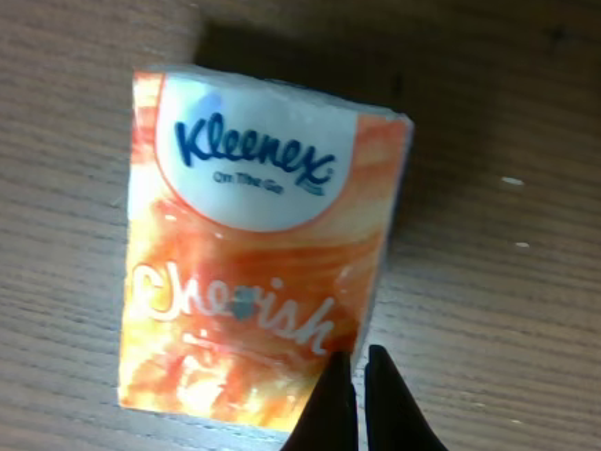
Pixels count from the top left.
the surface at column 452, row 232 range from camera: 11.3 cm
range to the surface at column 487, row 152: 10.6 cm
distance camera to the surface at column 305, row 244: 8.7 cm
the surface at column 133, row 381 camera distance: 10.1 cm
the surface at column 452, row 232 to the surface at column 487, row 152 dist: 2.2 cm
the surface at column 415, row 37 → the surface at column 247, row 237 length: 5.9 cm
